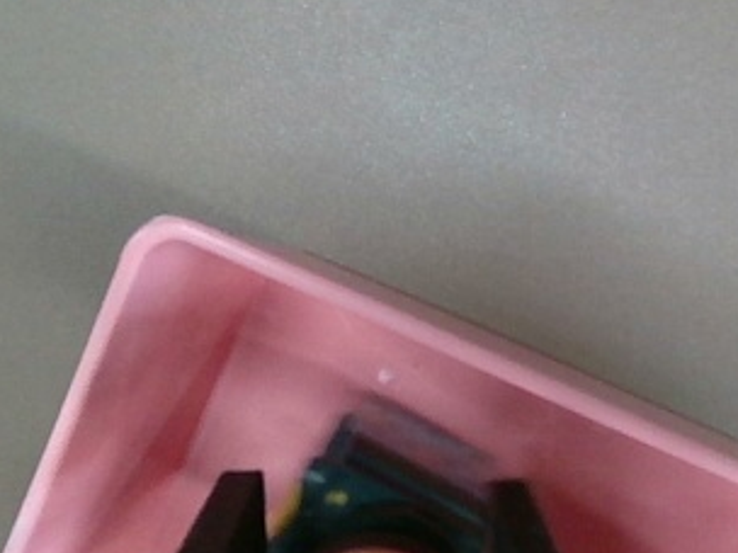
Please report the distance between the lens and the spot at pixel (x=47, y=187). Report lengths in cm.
22.7cm
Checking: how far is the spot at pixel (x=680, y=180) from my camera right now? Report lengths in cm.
20.8cm
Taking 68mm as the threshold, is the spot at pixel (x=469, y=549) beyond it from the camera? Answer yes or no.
yes
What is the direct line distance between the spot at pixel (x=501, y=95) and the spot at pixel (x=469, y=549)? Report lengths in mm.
101mm
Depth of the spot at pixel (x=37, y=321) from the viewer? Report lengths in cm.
23.0cm
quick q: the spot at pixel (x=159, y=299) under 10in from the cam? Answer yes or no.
yes
